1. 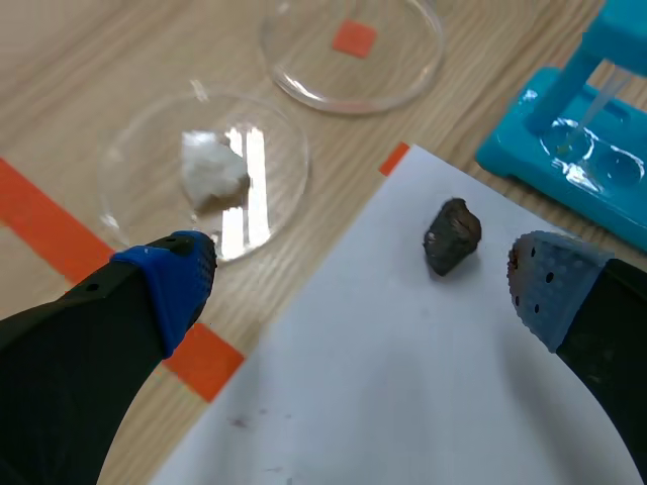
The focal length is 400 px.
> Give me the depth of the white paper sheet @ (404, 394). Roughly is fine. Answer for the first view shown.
14 centimeters.
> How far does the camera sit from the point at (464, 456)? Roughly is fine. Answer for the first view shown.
13 centimeters.
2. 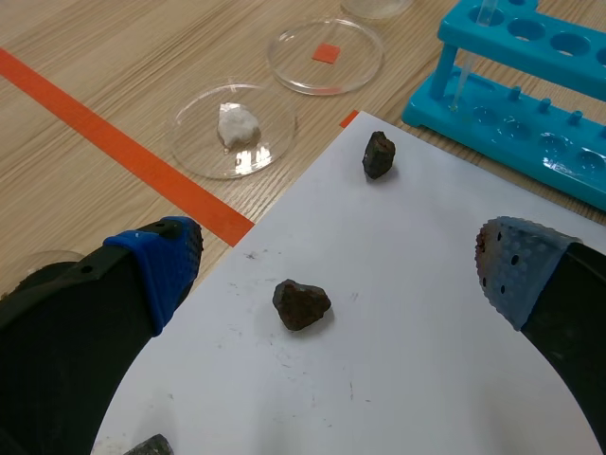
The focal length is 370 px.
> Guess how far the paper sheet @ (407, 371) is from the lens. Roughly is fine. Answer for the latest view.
18 centimeters.
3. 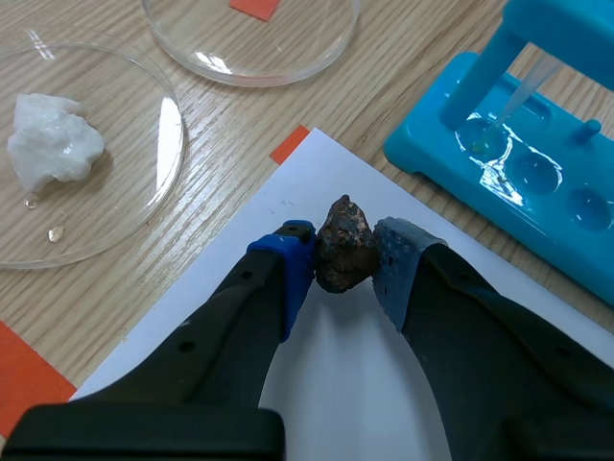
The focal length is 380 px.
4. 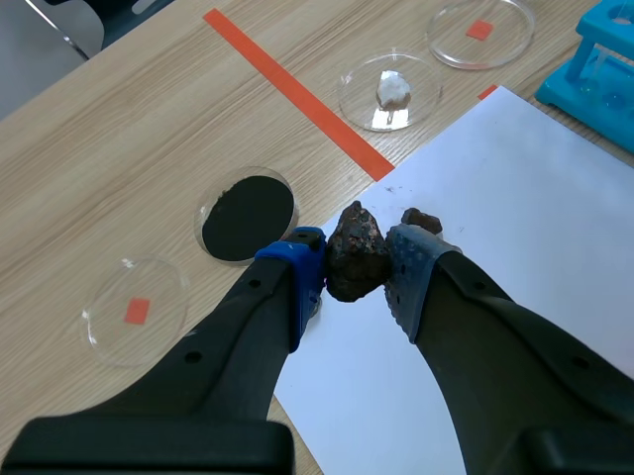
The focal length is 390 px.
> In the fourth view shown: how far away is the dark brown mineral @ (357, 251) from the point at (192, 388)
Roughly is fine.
6 centimeters.
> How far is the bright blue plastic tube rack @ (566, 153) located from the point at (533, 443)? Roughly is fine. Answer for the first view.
11 centimeters.
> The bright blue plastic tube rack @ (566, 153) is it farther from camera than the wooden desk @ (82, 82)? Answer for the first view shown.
No.
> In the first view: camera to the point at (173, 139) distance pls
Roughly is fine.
18 centimeters.
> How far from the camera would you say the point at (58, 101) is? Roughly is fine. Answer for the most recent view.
45 centimeters.
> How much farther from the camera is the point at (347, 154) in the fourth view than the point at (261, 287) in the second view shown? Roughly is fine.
13 centimeters.
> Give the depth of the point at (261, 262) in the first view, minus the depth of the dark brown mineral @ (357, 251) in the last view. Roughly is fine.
4 centimeters.
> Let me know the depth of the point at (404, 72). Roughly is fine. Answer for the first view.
20 centimeters.
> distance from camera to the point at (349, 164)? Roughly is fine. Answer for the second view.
25 centimeters.
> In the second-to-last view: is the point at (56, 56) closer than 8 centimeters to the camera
No.
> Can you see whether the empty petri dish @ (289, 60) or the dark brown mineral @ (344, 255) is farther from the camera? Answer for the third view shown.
The empty petri dish.
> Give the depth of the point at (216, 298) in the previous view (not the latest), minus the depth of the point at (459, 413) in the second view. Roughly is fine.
-8 centimeters.
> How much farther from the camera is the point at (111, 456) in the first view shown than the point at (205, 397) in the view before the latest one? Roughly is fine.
7 centimeters.
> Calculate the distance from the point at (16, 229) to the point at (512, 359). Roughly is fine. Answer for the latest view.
46 centimeters.
